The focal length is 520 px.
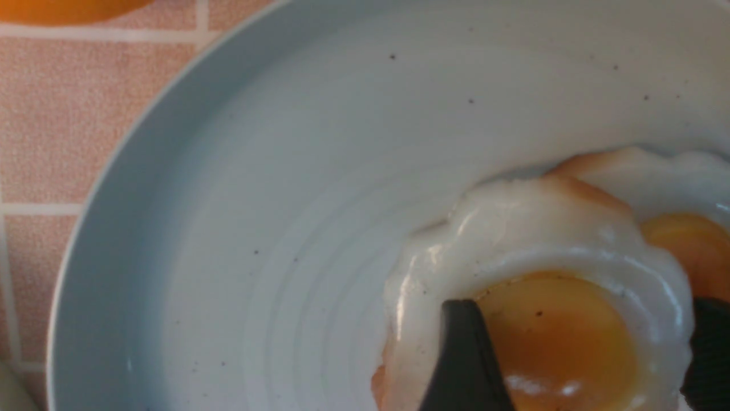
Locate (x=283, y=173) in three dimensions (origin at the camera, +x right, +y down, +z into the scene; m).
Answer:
(-0.023, -0.010, 0.126)

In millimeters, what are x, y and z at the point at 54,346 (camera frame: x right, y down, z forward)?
(-69, 28, 112)

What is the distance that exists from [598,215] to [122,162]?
10.3 centimetres

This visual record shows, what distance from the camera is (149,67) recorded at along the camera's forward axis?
0.400 feet

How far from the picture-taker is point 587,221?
11.4 centimetres

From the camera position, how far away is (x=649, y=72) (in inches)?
4.85

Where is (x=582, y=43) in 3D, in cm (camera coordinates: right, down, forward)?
(4.8, -4.0, 12.2)

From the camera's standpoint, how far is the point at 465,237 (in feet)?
0.395

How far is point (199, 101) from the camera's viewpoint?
4.52 inches

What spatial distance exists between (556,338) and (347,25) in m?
0.085

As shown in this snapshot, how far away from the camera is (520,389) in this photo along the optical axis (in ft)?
0.388

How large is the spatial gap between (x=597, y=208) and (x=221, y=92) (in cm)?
8.7

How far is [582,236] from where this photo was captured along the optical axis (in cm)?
11.4

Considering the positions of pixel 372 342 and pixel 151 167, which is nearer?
pixel 151 167

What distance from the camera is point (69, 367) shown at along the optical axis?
0.116 meters

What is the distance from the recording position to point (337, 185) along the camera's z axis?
0.128m

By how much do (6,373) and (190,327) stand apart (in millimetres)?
46

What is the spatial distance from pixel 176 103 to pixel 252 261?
0.138ft

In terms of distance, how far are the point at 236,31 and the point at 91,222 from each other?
0.051 metres
